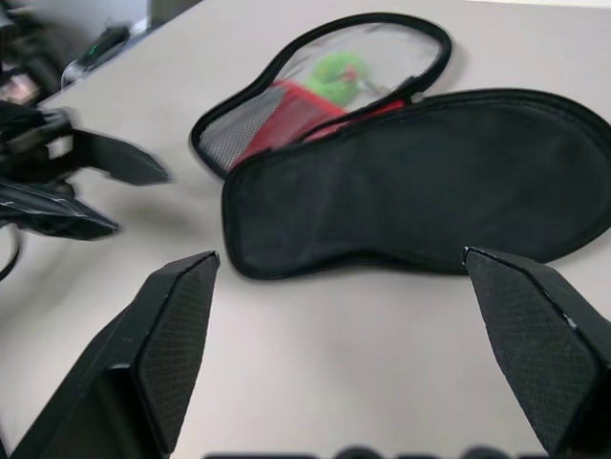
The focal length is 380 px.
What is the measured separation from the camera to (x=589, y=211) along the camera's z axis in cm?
21.3

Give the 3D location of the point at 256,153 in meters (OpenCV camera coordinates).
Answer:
(-0.037, -0.063, 0.317)

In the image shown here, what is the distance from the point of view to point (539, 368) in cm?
7.2

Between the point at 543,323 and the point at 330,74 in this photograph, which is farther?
the point at 330,74

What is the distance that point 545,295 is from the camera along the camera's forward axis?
0.071 metres

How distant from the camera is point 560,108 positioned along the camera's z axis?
0.252 m

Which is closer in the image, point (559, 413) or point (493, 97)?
point (559, 413)

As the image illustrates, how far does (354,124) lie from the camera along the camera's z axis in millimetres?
301

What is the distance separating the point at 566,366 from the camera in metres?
0.064

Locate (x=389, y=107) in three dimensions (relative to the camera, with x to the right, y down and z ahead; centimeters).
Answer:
(7.4, -10.1, 31.3)

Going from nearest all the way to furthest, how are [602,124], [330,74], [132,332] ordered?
[132,332]
[602,124]
[330,74]

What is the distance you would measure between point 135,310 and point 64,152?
0.249 meters

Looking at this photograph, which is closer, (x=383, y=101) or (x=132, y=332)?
(x=132, y=332)

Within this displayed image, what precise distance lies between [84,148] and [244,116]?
153 millimetres

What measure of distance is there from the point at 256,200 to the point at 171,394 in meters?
0.228

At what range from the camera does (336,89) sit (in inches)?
13.96

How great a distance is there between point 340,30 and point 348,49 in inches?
1.67

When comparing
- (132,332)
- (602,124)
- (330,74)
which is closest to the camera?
(132,332)

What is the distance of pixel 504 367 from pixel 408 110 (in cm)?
24.4

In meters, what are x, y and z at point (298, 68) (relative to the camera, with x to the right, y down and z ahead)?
(-0.002, -0.168, 0.393)

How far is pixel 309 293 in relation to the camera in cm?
24.1

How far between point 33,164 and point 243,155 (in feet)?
0.509

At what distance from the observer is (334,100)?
1.137 feet
